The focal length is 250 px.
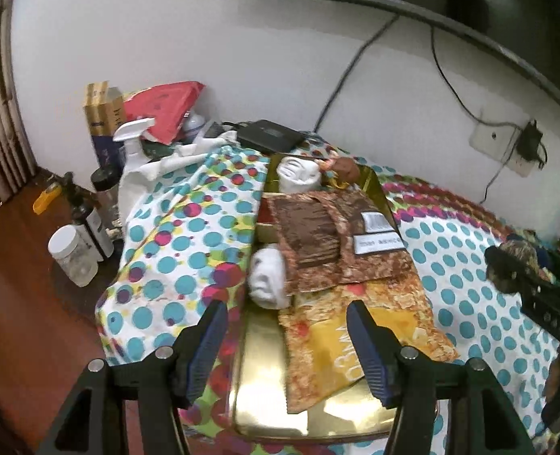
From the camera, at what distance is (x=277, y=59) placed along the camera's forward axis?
16.28 inches

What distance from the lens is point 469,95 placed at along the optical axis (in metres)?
0.303

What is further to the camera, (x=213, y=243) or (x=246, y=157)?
(x=246, y=157)

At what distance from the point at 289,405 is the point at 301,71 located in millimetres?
514

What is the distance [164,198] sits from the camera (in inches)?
13.65

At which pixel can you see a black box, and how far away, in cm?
(270, 136), 45.0 cm

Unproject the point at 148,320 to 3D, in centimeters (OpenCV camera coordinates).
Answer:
(-13.2, 9.1, 20.9)

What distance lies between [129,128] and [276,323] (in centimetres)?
40.4

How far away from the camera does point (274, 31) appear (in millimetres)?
372

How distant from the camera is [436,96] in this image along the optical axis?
33.8 cm

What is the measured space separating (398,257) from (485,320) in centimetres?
19.8

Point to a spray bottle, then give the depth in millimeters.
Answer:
(133, 140), 374 millimeters

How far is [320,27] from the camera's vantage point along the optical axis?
34.1 centimetres

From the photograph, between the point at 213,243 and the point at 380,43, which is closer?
the point at 213,243

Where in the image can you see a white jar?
(70, 257)

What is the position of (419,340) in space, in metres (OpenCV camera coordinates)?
(0.104, 0.083, 0.149)

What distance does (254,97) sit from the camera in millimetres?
487

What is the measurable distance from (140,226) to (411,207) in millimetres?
425

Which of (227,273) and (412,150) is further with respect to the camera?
(412,150)

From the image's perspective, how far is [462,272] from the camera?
28.3 centimetres

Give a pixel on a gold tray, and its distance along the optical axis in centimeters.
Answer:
[266, 381], 18.2 centimeters

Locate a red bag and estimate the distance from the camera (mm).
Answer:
(165,107), 452 mm
